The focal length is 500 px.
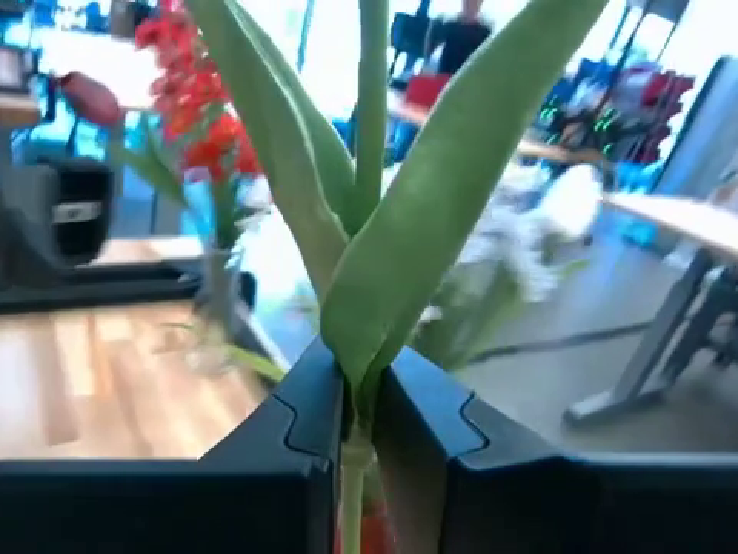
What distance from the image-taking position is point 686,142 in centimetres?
449.1

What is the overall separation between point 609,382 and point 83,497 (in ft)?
8.84

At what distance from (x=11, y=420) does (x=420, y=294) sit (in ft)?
1.48

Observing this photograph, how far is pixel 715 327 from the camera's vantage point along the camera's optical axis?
2.54 meters

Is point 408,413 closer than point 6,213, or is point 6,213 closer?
point 408,413

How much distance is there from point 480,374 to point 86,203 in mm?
2106

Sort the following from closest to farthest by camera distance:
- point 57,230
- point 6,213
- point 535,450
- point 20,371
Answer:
point 535,450
point 6,213
point 57,230
point 20,371

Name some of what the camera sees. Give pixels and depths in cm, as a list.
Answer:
- leaves (442, 202): 7.9 cm

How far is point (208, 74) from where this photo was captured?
0.38 m

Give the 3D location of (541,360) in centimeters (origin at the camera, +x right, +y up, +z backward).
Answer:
(81.2, -39.7, -246.8)

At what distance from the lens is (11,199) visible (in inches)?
8.24

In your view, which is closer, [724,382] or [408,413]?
[408,413]

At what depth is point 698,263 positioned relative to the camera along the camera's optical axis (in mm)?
1948

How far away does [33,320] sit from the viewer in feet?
1.67

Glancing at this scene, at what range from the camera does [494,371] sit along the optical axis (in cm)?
227.6

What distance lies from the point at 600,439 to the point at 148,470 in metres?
2.27

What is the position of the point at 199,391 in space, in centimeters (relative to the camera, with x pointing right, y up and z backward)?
(-17.0, -11.5, -48.7)

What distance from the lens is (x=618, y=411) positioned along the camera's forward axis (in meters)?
2.23
